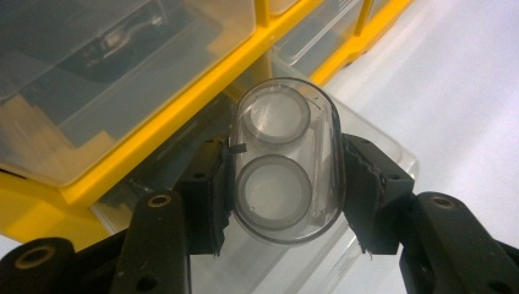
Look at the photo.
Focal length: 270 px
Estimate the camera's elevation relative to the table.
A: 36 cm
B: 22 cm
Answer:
B
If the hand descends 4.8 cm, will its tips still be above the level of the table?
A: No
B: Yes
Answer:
B
